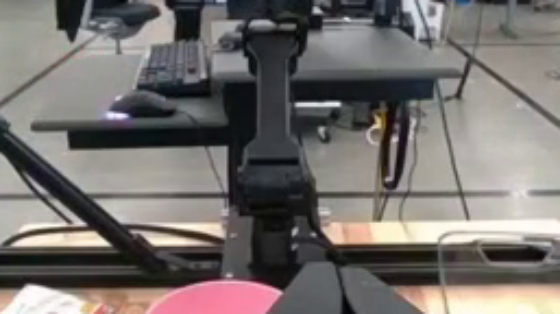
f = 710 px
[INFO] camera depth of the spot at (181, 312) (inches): 26.7
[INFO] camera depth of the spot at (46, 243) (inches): 36.8
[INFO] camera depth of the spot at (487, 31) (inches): 230.9
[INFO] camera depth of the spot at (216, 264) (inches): 33.6
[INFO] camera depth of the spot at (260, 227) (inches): 32.9
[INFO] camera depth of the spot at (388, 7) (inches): 46.9
